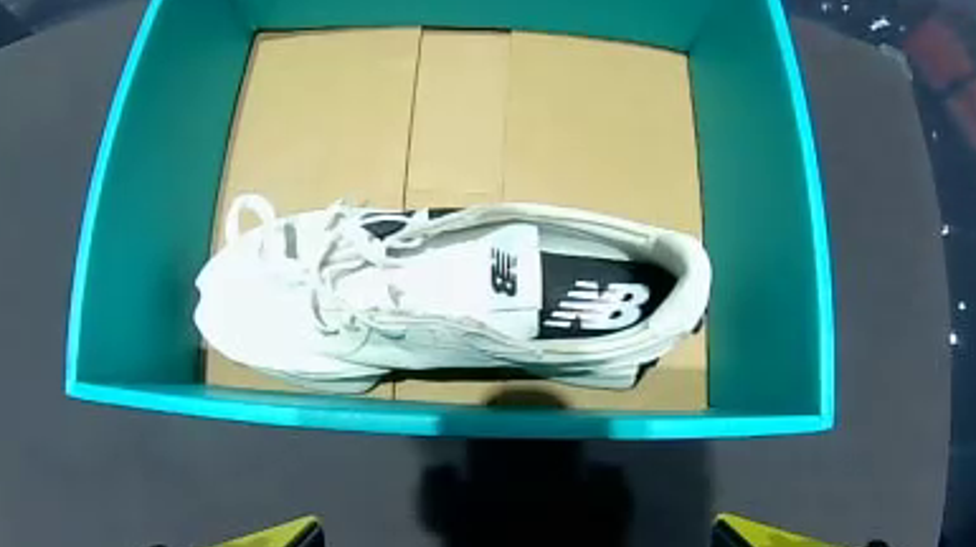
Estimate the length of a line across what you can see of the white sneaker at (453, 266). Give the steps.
Real size: about 7.5 cm
Opposite edges: (450, 367), (455, 210)
Size in pixels = sqrt((455 - 450)^2 + (367 - 210)^2) = 157 px
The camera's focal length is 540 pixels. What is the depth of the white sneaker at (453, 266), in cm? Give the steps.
Distance from the camera = focal length * real size / size in pixels = 540 * 7.5 / 157 = 25.8 cm
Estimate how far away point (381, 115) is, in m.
0.355
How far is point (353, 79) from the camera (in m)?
0.356
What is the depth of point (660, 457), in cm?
35.2
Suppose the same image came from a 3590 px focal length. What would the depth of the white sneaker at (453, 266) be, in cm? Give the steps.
Distance from the camera = focal length * real size / size in pixels = 3590 * 7.5 / 157 = 171.5 cm
